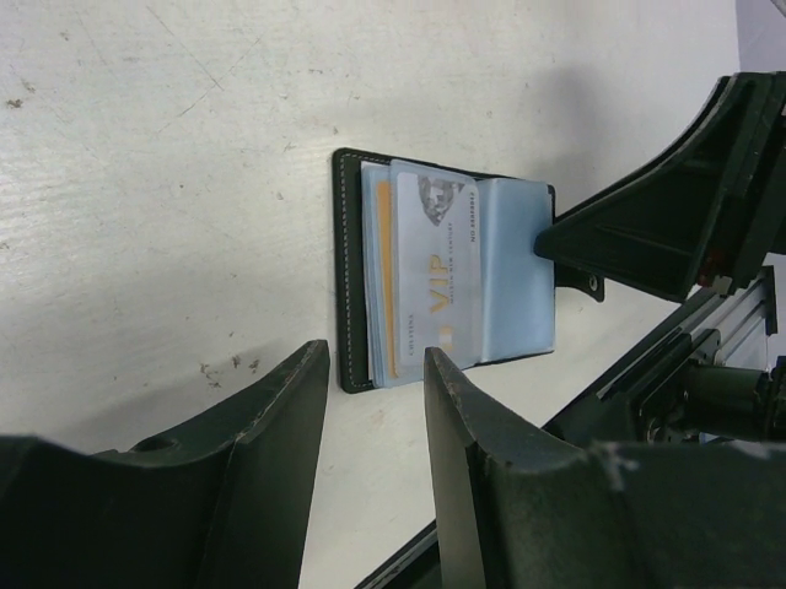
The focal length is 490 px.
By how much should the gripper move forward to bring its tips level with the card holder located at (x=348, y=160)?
9.3 cm ahead.
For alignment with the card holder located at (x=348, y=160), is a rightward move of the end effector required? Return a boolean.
false
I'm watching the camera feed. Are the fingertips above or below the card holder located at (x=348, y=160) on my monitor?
The fingertips appear below the card holder located at (x=348, y=160) in the image.
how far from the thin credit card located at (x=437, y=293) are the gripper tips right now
The fingertips are 8.2 cm from the thin credit card located at (x=437, y=293).
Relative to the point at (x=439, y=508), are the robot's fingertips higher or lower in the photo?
In the photo, the robot's fingertips appear higher than the point at (x=439, y=508).
